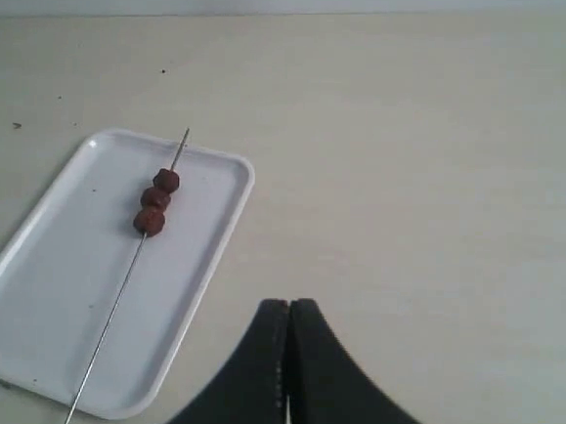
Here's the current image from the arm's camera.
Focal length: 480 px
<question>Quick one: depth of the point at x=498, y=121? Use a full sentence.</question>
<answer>Relative to the camera, the point at x=498, y=121 sits at a depth of 49.2 centimeters.</answer>
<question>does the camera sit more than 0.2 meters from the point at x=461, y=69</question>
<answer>yes</answer>
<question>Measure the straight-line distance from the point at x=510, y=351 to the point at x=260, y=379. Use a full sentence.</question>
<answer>In the real scene, the point at x=510, y=351 and the point at x=260, y=379 are separated by 34.5 centimeters, point to point.</answer>
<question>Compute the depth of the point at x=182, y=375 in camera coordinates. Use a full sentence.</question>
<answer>The point at x=182, y=375 is at a depth of 37.6 centimeters.</answer>
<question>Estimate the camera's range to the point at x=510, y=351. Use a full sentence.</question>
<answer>The z-distance from the camera to the point at x=510, y=351 is 36.8 centimeters.</answer>
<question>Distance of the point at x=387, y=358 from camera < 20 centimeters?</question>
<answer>no</answer>
